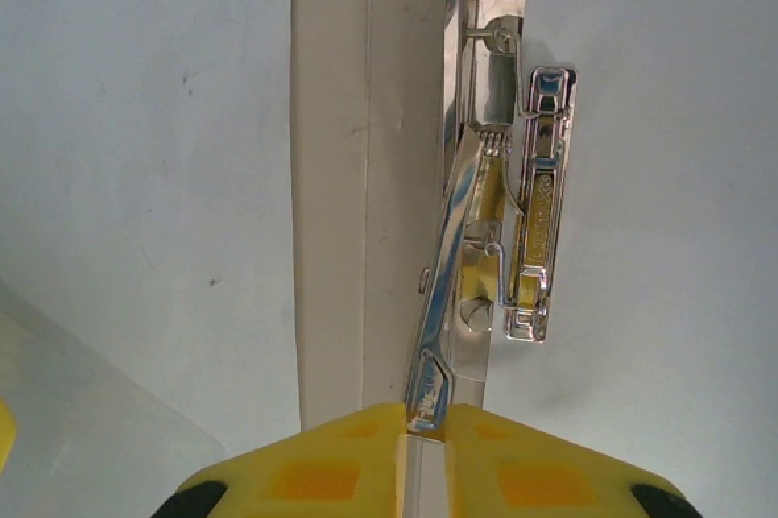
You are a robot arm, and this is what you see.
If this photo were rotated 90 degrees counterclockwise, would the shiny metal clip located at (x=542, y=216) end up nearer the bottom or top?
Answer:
Top.
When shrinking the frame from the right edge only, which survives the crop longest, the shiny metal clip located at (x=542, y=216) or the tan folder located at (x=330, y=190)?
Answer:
The tan folder.
